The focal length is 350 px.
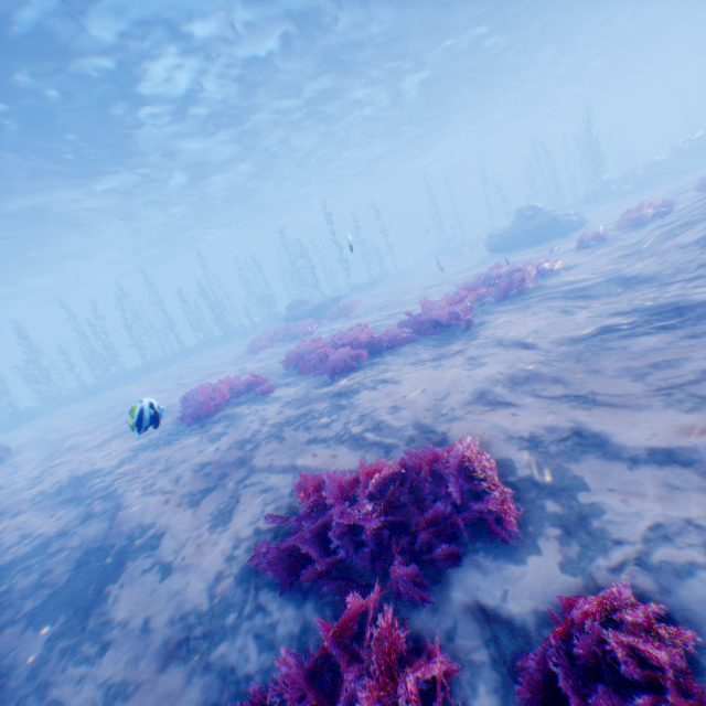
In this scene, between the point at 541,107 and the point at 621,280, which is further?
the point at 541,107

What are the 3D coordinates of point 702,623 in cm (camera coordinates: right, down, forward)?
(202, 156, 204)

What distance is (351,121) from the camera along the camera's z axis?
90.9ft

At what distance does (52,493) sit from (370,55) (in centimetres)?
2419

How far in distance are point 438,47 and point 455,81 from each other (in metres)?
6.74

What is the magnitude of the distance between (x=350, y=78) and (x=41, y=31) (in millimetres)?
15283

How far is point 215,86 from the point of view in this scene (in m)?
17.4

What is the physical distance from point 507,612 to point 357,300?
1950 cm

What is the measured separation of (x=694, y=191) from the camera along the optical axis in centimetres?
1368

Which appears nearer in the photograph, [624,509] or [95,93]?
[624,509]

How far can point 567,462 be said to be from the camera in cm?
328

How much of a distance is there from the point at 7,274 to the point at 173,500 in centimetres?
4213

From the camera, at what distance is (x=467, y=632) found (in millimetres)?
2561

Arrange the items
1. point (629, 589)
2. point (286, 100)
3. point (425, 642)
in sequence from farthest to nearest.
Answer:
point (286, 100), point (425, 642), point (629, 589)

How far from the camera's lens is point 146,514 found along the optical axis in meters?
5.37

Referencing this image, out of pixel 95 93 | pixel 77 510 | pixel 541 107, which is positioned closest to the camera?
pixel 77 510

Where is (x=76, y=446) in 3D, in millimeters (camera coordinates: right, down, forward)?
(-8935, 3014, 11414)

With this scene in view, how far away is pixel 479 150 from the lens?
58094 millimetres

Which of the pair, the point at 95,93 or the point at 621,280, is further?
the point at 95,93

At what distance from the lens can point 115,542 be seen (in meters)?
5.00

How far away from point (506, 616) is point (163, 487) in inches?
219

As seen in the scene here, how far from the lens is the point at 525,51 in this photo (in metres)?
26.6

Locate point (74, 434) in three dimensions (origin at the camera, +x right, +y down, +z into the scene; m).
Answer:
(-10.82, 3.15, 13.71)
